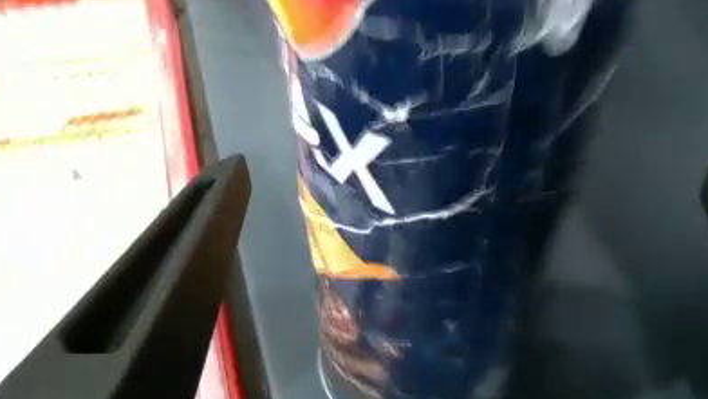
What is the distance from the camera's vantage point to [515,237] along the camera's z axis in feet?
0.399

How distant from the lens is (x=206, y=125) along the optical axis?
0.987 ft

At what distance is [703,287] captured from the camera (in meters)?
0.231

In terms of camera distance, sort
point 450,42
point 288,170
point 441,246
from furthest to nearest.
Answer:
point 288,170, point 441,246, point 450,42

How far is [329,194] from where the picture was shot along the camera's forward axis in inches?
4.84

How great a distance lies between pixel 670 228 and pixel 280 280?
174 millimetres

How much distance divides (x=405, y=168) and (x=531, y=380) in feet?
0.448

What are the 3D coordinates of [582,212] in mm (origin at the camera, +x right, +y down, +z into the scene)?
(106, 6, 262)

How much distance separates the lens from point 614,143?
29.1 cm

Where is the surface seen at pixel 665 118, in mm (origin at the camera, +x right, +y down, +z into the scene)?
(170, -45, 302)

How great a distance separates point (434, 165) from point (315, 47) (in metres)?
0.029

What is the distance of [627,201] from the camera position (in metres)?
0.265

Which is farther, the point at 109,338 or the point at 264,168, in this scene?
the point at 264,168

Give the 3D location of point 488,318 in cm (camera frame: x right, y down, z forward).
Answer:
(3.3, 2.9, 14.0)

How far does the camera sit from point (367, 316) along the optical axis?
14.5cm

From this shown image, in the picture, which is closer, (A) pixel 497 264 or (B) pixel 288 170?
(A) pixel 497 264

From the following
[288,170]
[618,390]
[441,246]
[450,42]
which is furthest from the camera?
[288,170]

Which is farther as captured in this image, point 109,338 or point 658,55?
point 658,55

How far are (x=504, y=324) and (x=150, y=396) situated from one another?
0.291 feet

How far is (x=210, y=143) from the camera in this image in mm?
291

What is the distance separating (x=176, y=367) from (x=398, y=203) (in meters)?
0.048

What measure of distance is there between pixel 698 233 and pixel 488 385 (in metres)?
0.149

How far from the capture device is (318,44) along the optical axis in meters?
0.097
